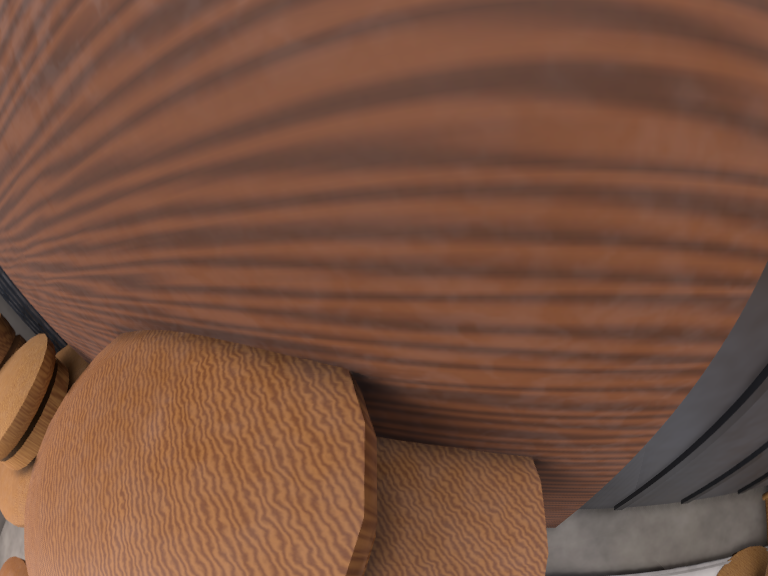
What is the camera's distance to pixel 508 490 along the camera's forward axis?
42.5 cm

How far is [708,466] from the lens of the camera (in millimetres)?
543

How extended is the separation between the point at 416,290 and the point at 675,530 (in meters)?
1.376

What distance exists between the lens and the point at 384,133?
18.4cm

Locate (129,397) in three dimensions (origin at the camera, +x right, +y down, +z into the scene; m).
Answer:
(-0.346, 0.149, 0.380)

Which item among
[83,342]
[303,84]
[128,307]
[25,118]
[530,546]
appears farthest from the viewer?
[83,342]

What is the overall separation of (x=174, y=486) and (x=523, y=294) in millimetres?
366

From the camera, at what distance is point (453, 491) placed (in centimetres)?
43.8

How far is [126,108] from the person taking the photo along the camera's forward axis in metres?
0.203

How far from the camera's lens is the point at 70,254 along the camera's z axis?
0.412 m

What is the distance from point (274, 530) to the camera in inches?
9.76

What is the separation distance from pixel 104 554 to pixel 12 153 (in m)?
0.531

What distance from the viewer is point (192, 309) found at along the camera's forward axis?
0.395 meters

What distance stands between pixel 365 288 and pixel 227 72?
18.8cm

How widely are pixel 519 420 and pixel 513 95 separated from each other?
0.355 metres

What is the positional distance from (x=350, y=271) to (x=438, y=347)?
0.108 meters

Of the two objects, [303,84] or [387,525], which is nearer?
[303,84]

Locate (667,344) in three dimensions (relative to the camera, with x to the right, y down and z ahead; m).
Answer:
(0.242, 0.048, 0.233)

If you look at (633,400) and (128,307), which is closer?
(633,400)

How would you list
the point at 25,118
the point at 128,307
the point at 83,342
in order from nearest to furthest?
the point at 25,118, the point at 128,307, the point at 83,342

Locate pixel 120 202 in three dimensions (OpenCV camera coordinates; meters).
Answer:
(-0.270, -0.088, 0.286)

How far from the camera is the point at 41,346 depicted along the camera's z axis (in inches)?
34.68

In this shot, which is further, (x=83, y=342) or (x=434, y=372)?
(x=83, y=342)
